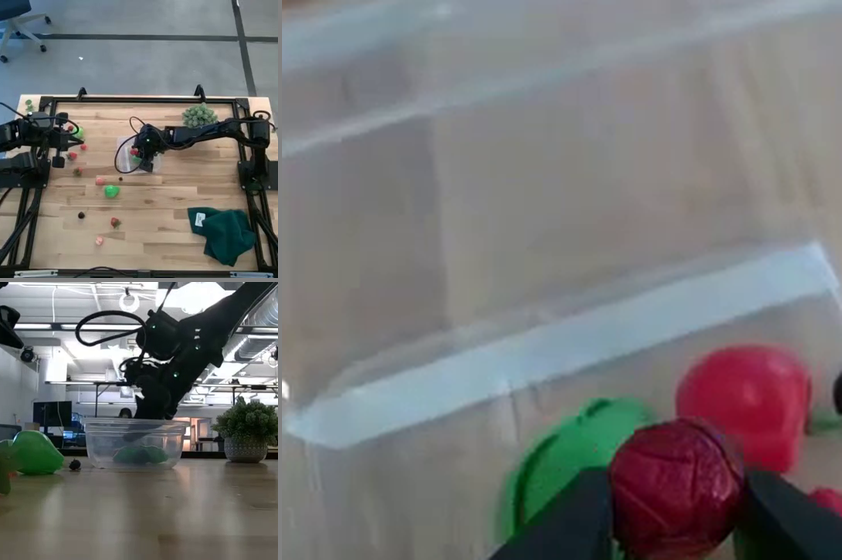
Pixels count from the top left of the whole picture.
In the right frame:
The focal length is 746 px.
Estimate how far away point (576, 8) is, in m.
0.122
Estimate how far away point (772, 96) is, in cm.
17.7
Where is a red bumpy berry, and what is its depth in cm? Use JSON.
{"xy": [671, 490], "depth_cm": 9.4}
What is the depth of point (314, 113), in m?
0.120
